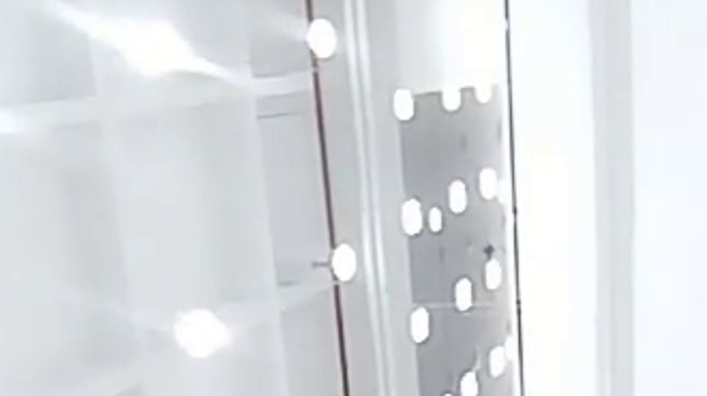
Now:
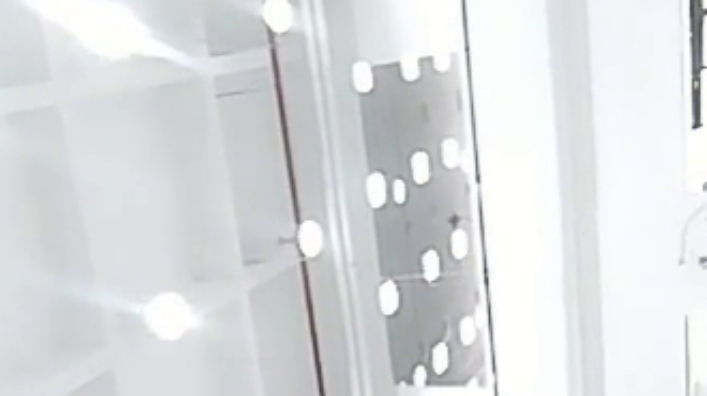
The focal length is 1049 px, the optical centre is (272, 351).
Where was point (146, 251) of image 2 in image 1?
[181, 268]
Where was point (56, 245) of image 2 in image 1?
[92, 257]
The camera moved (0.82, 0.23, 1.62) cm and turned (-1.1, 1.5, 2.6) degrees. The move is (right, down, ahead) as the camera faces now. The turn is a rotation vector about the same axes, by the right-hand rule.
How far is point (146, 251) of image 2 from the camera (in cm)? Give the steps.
In image 1: (181, 268)
Lens distortion: small
With the camera's turn undone = (181, 268) rotated by (1.1, -1.5, -2.6) degrees = (149, 252)
Shift in x = 149 - 146 = 3 px, too small to triangulate
Estimated depth: about 484.4 cm
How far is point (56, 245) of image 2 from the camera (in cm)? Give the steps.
In image 1: (92, 257)
Lens distortion: small
With the camera's turn undone = (92, 257) rotated by (1.1, -1.5, -2.6) degrees = (59, 245)
Shift in x = 59 - 56 = 3 px, too small to triangulate
Estimated depth: about 444.9 cm
